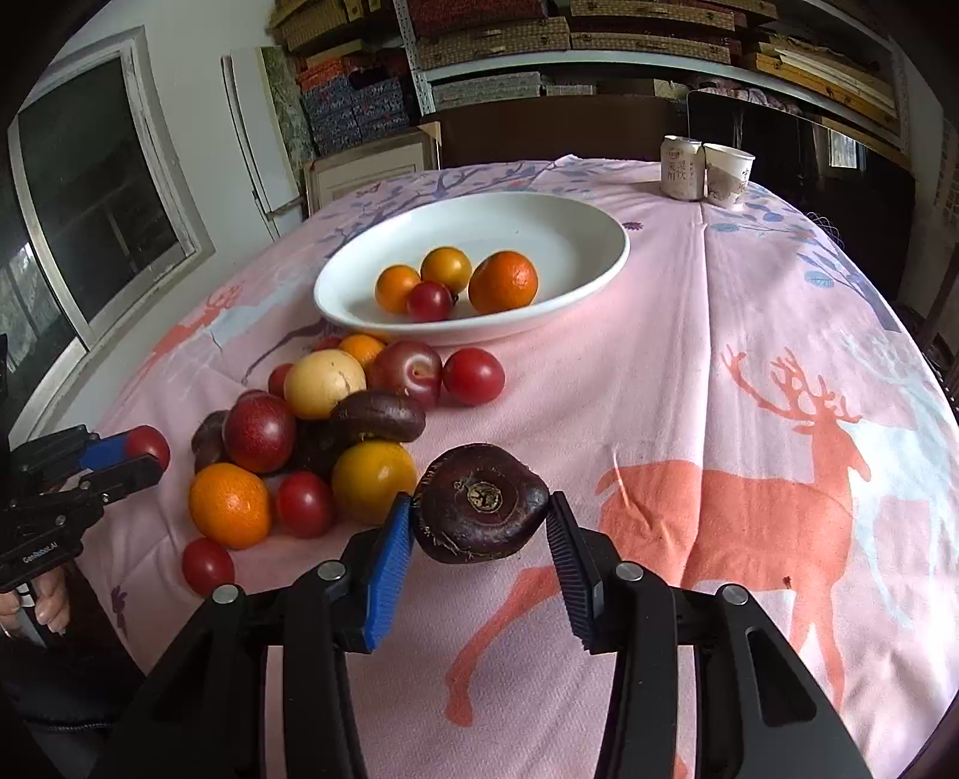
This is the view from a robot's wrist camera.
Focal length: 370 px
If pixel size alone were used to judge real size, would that method overestimate or underestimate the paper cup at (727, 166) relative to the dark wrinkled fruit at (478, 501)? underestimate
If the paper cup is tapped gently on its right side as the camera sees it, so it shifts a bit, are the dark wrinkled fruit at (478, 501) and the paper cup further apart or closer together afterwards? closer together
Suppose the wrist-camera picture is spun 180 degrees. Of the paper cup or the dark wrinkled fruit at (478, 501), which ends up closer to the image's top? the dark wrinkled fruit
Would the paper cup need a longer hook than the dark wrinkled fruit at (478, 501) to pull it in to the camera? yes
Suppose the paper cup is centered in the frame; which way should the camera turn to center the dark wrinkled fruit at (478, 501) instead, left or right? left
If the photo is cropped starting at the lower edge, would the dark wrinkled fruit at (478, 501) be removed before the paper cup? yes
